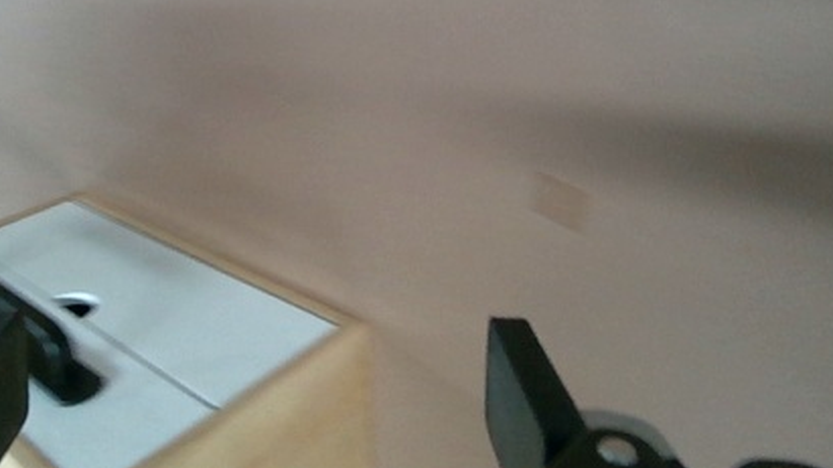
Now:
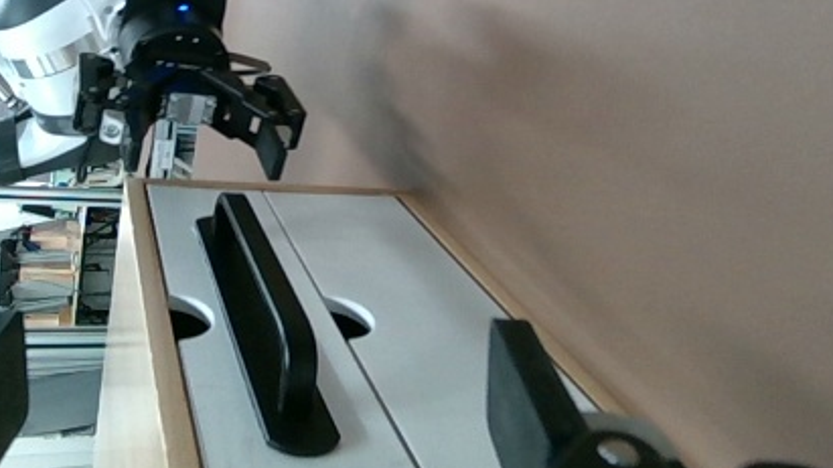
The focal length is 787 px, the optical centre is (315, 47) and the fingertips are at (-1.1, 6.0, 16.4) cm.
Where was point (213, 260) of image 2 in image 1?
out of view
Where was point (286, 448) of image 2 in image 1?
[74, 401]
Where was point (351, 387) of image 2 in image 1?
[98, 346]
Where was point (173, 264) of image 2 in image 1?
out of view
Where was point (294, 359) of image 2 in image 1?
[61, 347]
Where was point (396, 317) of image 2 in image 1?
[111, 288]
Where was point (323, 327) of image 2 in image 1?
[62, 318]
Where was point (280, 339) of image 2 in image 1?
[40, 339]
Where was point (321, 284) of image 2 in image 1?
[49, 290]
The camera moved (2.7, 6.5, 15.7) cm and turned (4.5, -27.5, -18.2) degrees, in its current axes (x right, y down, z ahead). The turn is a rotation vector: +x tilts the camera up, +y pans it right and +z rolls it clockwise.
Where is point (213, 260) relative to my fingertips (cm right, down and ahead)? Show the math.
In image 1: out of view, so can't triangulate
Estimated depth ≈ 41.3 cm
Right of the camera = (x − centre x) × depth ÷ focal length = (213 − 315) × 41.3 ÷ 787 = -5.4 cm
Down from the camera = (y − centre y) × depth ÷ focal length = (260 − 47) × 41.3 ÷ 787 = 11.2 cm
Offset = (right, down, depth) − fingertips = (-5.4, 11.2, 41.3) − (-1.1, 6.0, 16.4) = (-4.3, 5.2, 24.9) cm
Between the fingers? no
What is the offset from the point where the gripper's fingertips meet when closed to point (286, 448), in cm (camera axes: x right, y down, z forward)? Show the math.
In image 1: (74, 401)
Lens distortion: small
With the camera's turn undone = (74, 401) rotated by (-4.5, 27.5, 18.2) degrees = (347, 421)
Parallax in x = 347 − 286 = 61 px
Pixels from centre = 347 − 315 = 32 px
Depth = (focal length × move right − pixels from centre × move ahead) ÷ parallax = (787 × 2.7 − 32 × 15.7) ÷ 61 = (2124.9 − 502.4) ÷ 61 = 1622.5 ÷ 61 = 26.6 cm
Right of the camera = (x − centre x) × depth ÷ focal length = (286 − 315) × 26.6 ÷ 787 = -1.0 cm
Down from the camera = (y − centre y) × depth ÷ focal length = (448 − 47) × 26.6 ÷ 787 = 13.6 cm
Offset = (right, down, depth) − fingertips = (-1.0, 13.6, 26.6) − (-1.1, 6.0, 16.4) = (0.1, 7.6, 10.2) cm
Between the fingers? no
